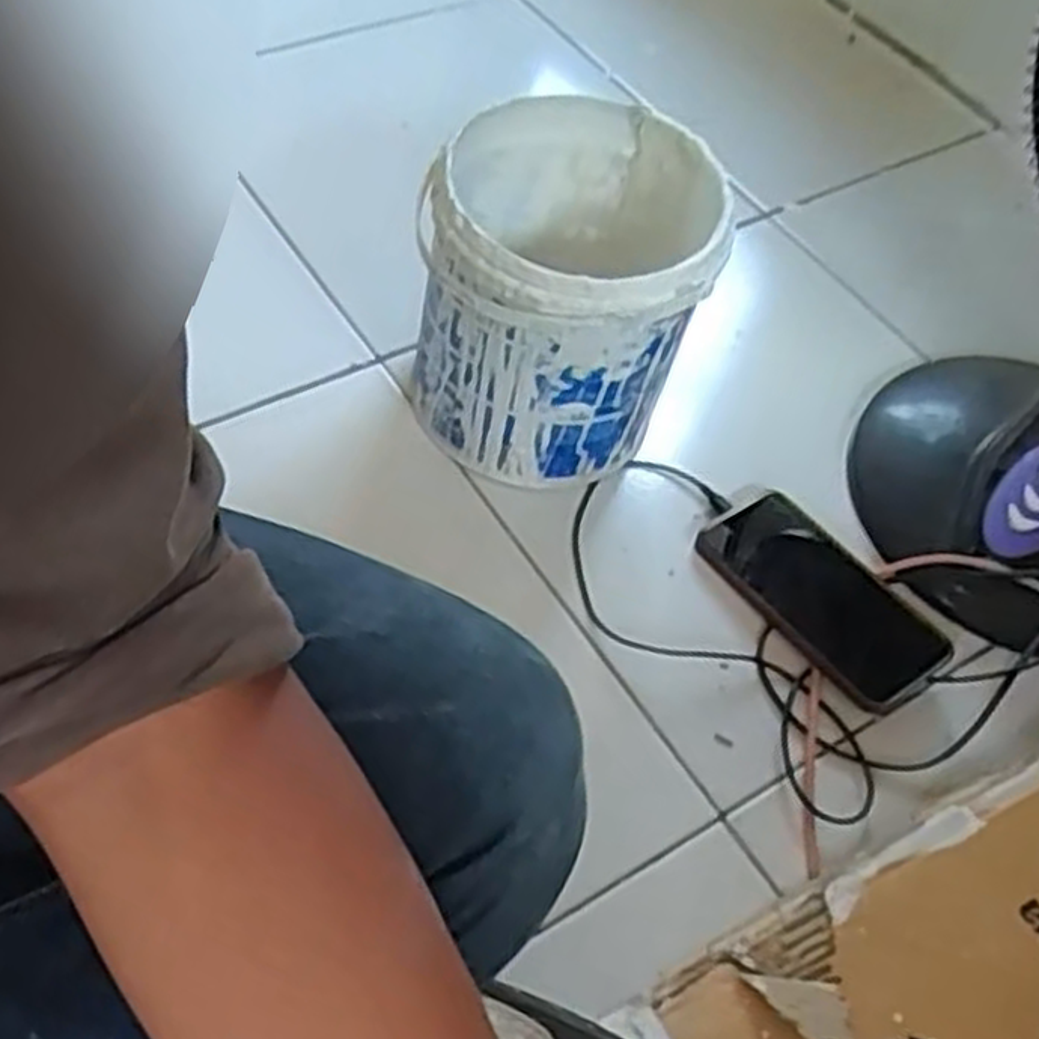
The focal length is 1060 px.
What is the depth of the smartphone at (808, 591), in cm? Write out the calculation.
Opposite edges: (725, 512), (922, 690)
True size across the line of sight ≈ 17.6 cm
Apparent size = √((922 − 725)² + (690 − 512)²) = 266 px
Distance from the camera = focal length × true size / apparent size = 1060 × 17.6 / 266 = 70.1 cm
